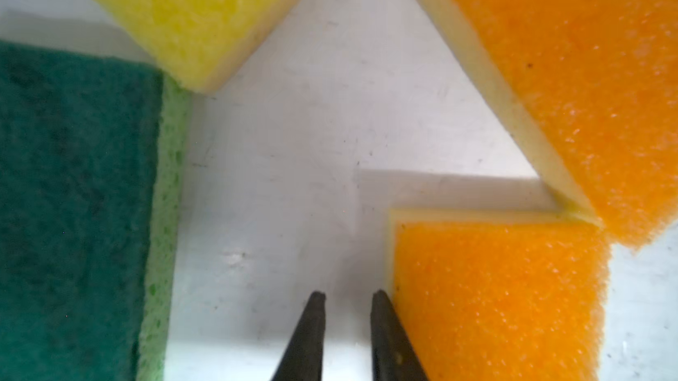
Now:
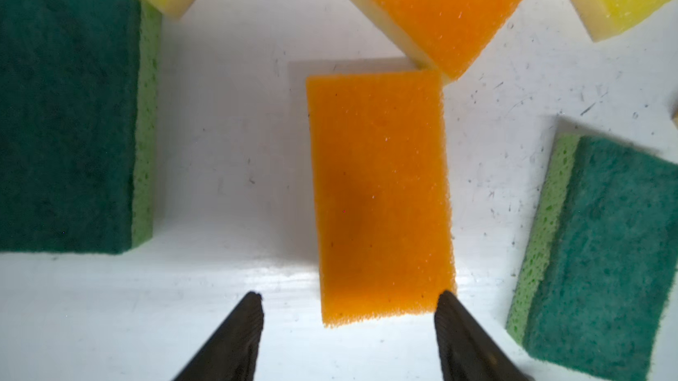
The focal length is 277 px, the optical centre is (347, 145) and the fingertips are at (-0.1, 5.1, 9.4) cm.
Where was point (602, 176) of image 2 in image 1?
out of view
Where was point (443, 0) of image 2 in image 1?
[639, 122]
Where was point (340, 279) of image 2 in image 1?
out of view
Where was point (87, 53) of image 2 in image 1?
[74, 161]
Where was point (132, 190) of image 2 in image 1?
[136, 361]
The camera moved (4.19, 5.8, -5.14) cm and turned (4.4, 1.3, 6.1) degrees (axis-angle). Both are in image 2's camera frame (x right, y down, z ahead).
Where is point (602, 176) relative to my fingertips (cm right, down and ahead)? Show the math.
In image 1: out of view, so can't triangulate
Estimated depth ≈ 14.4 cm
Right of the camera = (x − centre x) × depth ÷ focal length = (602 − 347) × 14.4 ÷ 277 = 13.3 cm
Down from the camera = (y − centre y) × depth ÷ focal length = (176 − 145) × 14.4 ÷ 277 = 1.6 cm
From the fingertips = (right, down, depth) − fingertips = (13.3, 1.6, 14.4) − (-0.1, 5.1, 9.4) = (13.4, -3.5, 5.0) cm
Would closing now pinch that exact spot? no
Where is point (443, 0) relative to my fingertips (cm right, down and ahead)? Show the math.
In image 1: (639, 122)
Lens distortion: small
Without the rotation = (639, 122) rotated by (-4.4, -1.3, -6.1) degrees = (621, 114)
Parallax in x = 621 − 443 = 178 px
Pixels from centre = 621 − 347 = 274 px
Depth = (focal length × move right − pixels from centre × move ahead) ÷ parallax = (277 × 4.19 − 274 × (-5.14)) ÷ 178 = (1160.63 − (-1408.36)) ÷ 178 = 2568.99 ÷ 178 = 14.4 cm
Right of the camera ≈ 5.0 cm
Down from the camera ≈ -7.1 cm
From the fingertips = (right, down, depth) − fingertips = (5.0, -7.1, 14.4) − (-0.1, 5.1, 9.4) = (5.1, -12.2, 5.0) cm
Would closing now pinch that exact spot? no
